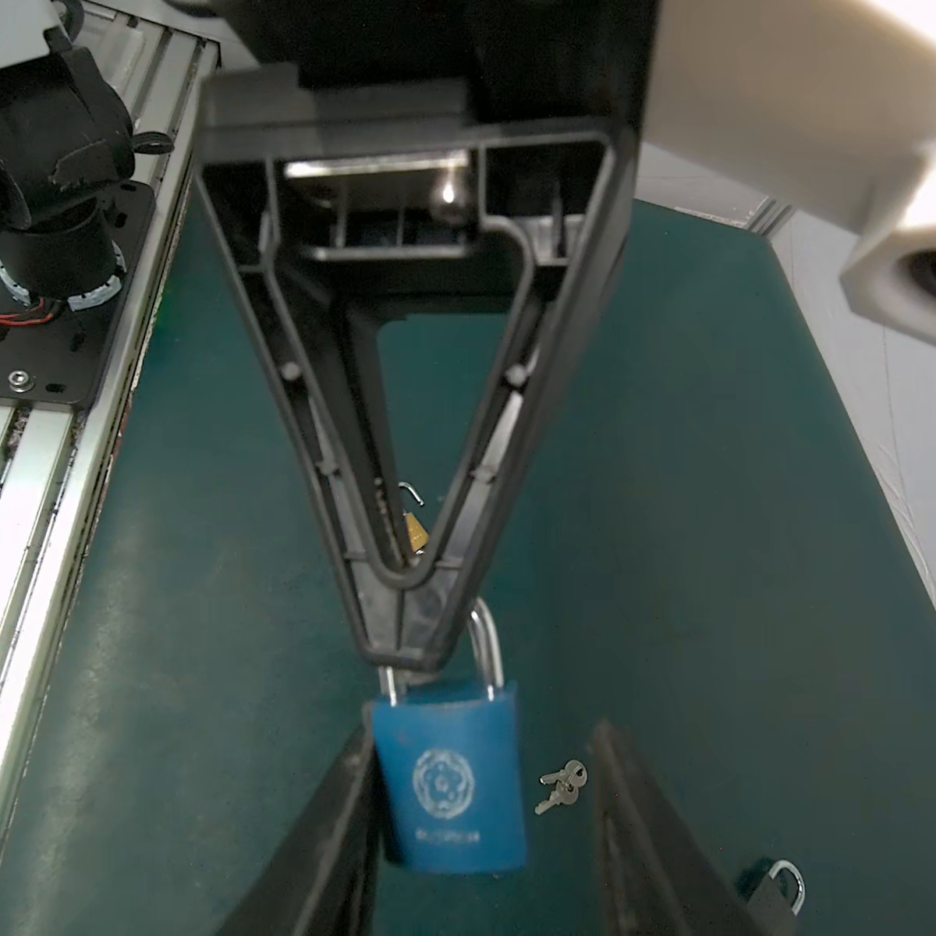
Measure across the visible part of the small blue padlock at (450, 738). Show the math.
Physical size ≈ 2.3 cm
Opposite edges: (375, 744), (517, 733)
Apparent size = √((517 - 375)² + (744 - 733)²) = 142 px
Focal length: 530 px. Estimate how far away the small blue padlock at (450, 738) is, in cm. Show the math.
Distance from the camera = focal length × physical size / apparent size = 530 × 2.3 / 142 = 8.6 cm
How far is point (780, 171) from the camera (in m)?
0.084
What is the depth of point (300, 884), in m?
0.060
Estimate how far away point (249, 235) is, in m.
0.080
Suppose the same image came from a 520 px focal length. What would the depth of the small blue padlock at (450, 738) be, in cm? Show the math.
Distance from the camera = focal length × physical size / apparent size = 520 × 2.3 / 142 = 8.4 cm
